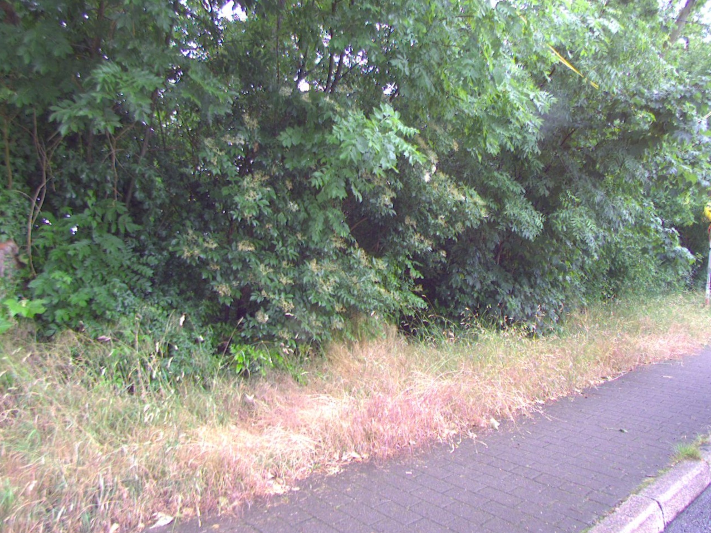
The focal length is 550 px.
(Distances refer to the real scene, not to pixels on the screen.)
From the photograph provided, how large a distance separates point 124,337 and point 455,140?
3.53 m

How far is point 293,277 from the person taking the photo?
195 inches

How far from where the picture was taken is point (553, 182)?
305 inches

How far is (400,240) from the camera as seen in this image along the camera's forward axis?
6047 millimetres

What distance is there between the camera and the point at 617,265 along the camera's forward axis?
12.4m

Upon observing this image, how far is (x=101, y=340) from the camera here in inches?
164

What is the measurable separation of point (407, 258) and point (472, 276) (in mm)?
1678

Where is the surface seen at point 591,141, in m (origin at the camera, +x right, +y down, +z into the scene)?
(3.52, -1.81, 8.57)

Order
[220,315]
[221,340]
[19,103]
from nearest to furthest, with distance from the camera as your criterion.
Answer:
[19,103], [221,340], [220,315]

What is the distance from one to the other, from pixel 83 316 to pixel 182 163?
4.77ft

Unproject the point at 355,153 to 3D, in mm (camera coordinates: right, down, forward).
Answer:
(-5, -713, 3626)

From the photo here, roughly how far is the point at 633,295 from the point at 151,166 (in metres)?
11.2

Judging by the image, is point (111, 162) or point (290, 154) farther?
point (290, 154)

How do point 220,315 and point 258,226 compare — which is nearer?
point 258,226

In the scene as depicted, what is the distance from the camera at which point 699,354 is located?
8952mm

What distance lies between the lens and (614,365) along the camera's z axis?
7446mm

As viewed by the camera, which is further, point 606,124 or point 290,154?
point 606,124

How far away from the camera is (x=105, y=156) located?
4.54m

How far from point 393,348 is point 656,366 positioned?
368cm

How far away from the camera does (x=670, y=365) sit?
8.01 meters

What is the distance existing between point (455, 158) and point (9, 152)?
5.01 m

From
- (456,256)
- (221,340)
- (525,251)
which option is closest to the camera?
(221,340)

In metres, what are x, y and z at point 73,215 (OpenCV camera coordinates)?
(-2.16, -0.38, 4.10)
